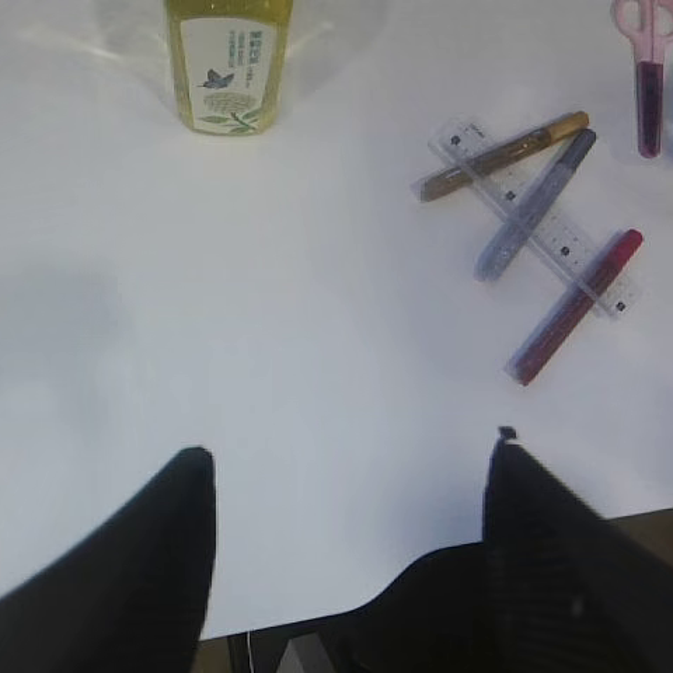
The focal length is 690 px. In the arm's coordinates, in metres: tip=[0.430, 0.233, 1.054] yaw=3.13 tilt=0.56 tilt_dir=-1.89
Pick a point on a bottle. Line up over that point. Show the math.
Bottle: at (227, 42)
Going straight down, the gripper lands at: (251, 447)
Offset right in the picture: about -0.022 m
Offset up in the picture: about 0.187 m
Picture right, in the arm's axes = (cos(yaw), sin(yaw)) = (cos(3.13), sin(3.13)) = (-1.000, 0.012)
Picture up, in the arm's axes = (-sin(yaw), cos(yaw)) = (-0.012, -1.000)
Move = offset right * picture right + offset up * picture up = -0.022 * (-1.000, 0.012) + 0.187 * (-0.012, -1.000) = (0.020, -0.187) m
Goal = tip + move = (0.430, 0.233) + (0.020, -0.187) = (0.450, 0.046) m
Length of the move = sqrt(0.020^2 + (-0.187)^2) = 0.188 m
Already lined up (within 0.02 m)? 0.188 >= 0.02, so no
